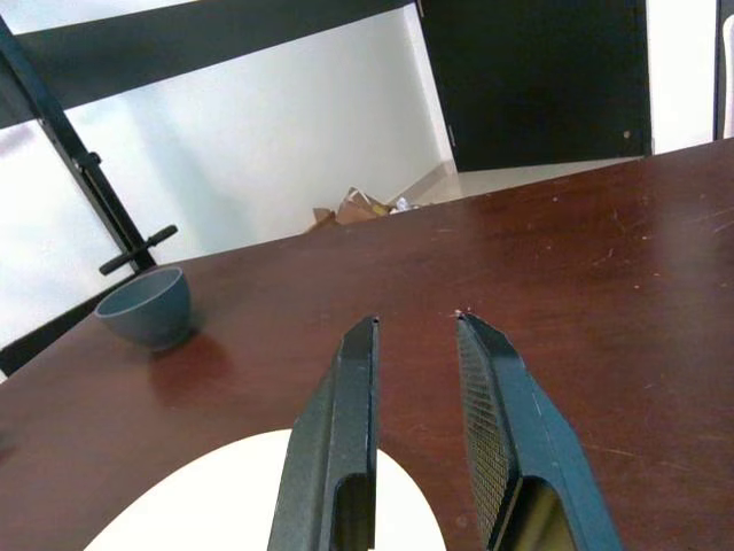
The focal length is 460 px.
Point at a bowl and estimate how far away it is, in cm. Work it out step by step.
Pixel: (149, 310)
Edge pixels: (114, 332), (189, 294)
Size in the image = √((189 - 114)² + (332 - 294)²) = 84 px
Actual size ≈ 8.3 cm
Distance from the camera = focal length · actual size / size in the image = 460 · 8.3 / 84 = 45.5 cm
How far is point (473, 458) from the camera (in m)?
0.087
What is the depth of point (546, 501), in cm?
6.4
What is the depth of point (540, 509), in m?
0.065
